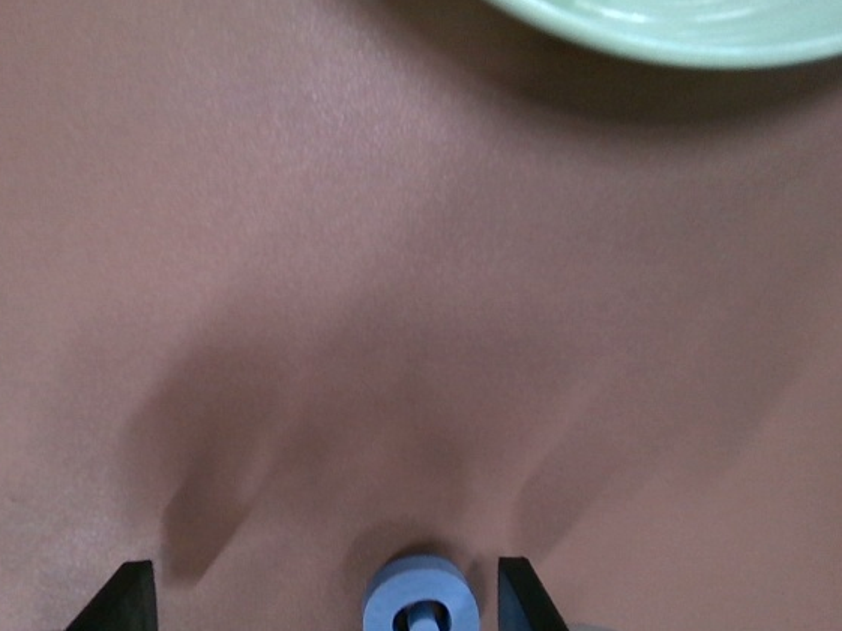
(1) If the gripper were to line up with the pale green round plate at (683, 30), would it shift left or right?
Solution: right
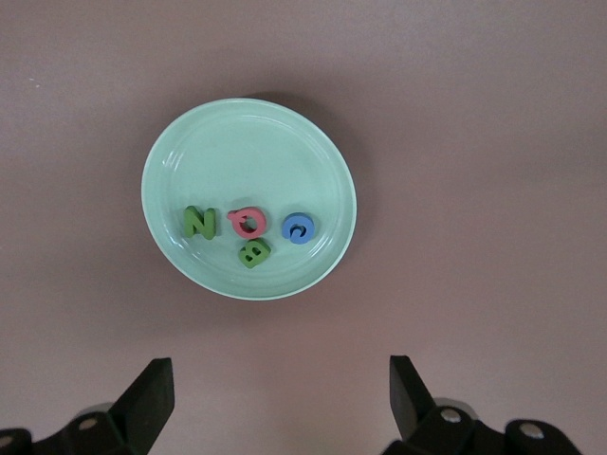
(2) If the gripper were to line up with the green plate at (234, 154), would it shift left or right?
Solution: left
